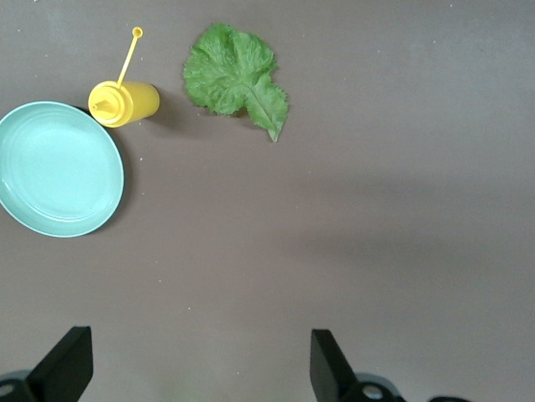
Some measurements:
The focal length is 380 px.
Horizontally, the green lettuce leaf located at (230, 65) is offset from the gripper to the right.
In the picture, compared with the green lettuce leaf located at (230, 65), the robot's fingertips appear lower.
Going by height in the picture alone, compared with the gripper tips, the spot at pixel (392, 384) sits lower.
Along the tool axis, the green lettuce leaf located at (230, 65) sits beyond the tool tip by 14 in.
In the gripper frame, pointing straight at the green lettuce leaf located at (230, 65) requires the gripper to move up.
